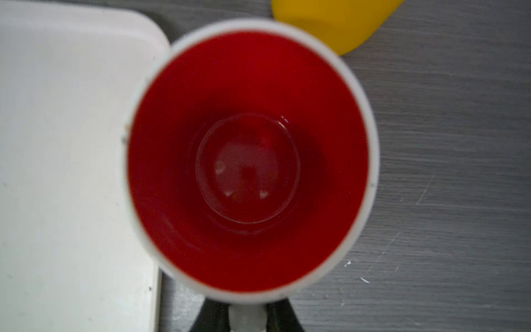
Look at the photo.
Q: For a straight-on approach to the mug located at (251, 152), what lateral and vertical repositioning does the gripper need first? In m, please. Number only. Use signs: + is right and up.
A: (-0.004, +0.040)
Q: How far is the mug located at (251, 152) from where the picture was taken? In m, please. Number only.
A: 0.126
